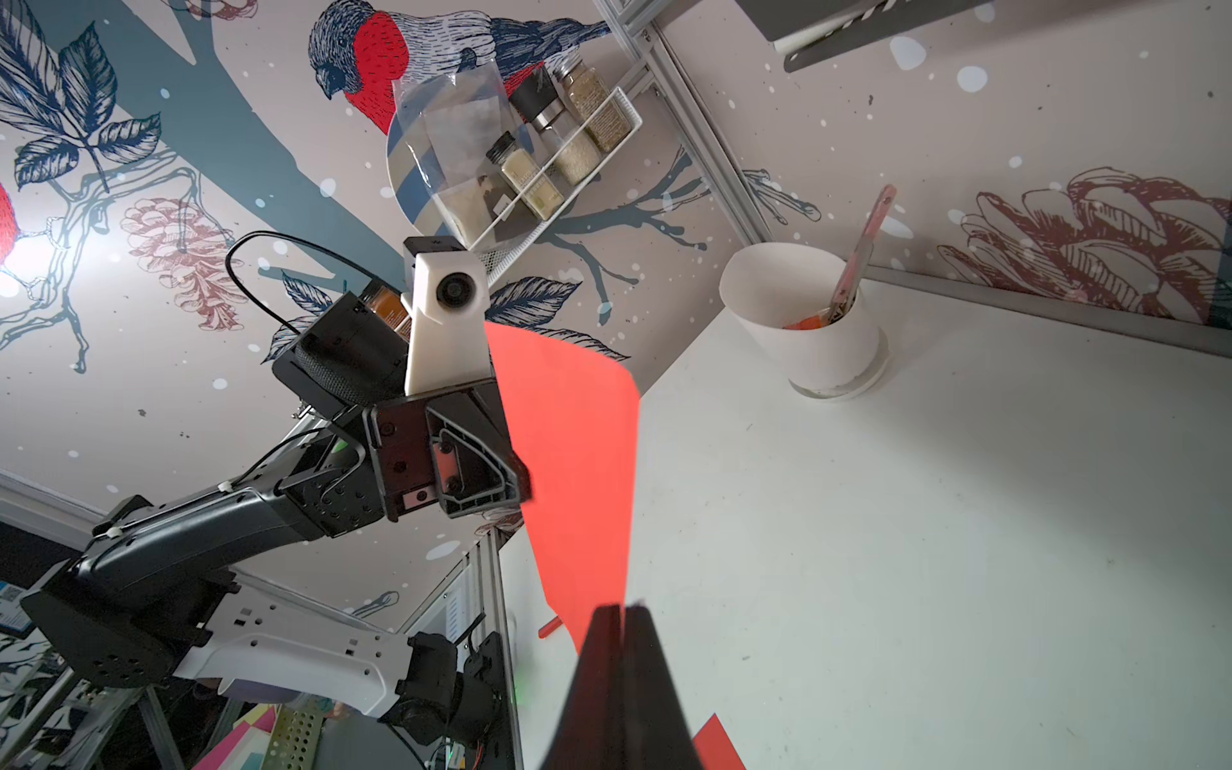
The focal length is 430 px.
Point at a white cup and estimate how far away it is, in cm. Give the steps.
Location: (776, 287)
Opposite edges: (753, 246), (870, 385)
Size in pixels = √((870 - 753)² + (385 - 246)²) = 182 px
Actual size ≈ 19.8 cm
Depth = focal length · actual size / size in pixels = 430 · 19.8 / 182 = 46.8 cm
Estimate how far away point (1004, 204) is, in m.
0.431
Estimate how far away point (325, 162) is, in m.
0.594
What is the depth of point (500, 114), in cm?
56.2
